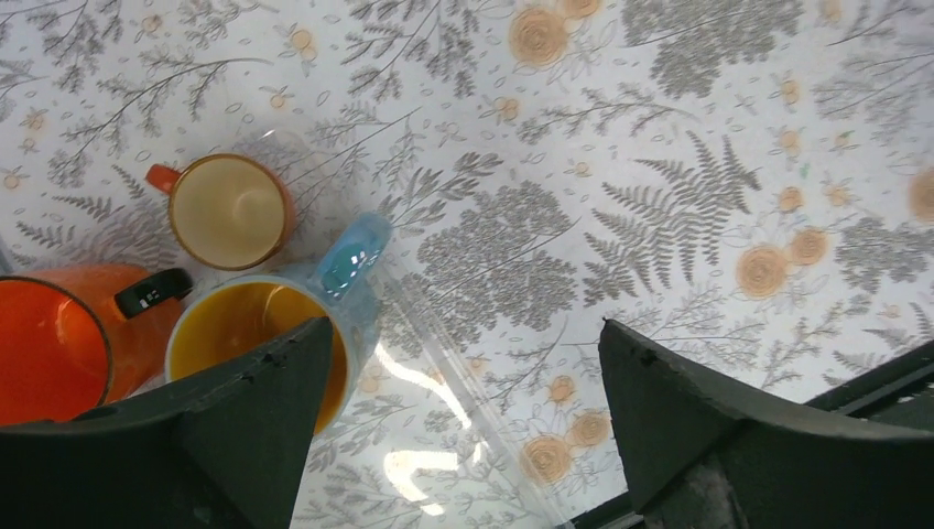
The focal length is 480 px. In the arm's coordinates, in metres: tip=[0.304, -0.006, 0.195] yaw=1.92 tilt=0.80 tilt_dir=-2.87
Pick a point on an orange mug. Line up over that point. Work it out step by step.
Orange mug: pixel (67, 343)
Where the gripper would land: (445, 276)
Offset right in the picture ≈ -0.245 m
Offset up in the picture ≈ -0.042 m
Picture right, in the arm's axes = (cos(yaw), sin(yaw)) = (cos(1.92), sin(1.92)) = (-0.342, 0.940)
Picture up, in the arm's axes = (-sin(yaw), cos(yaw)) = (-0.940, -0.342)
Move = offset right × picture right + offset up × picture up = -0.245 × (-0.342, 0.940) + (-0.042) × (-0.940, -0.342) = (0.123, -0.216) m
Target = tip + move = (0.304, -0.006) + (0.123, -0.216) = (0.427, -0.222) m
Length of the move = √(0.123² + (-0.216)²) = 0.249 m
Lined up before the move (within 0.02 m)? 0.249 ≥ 0.02, so no
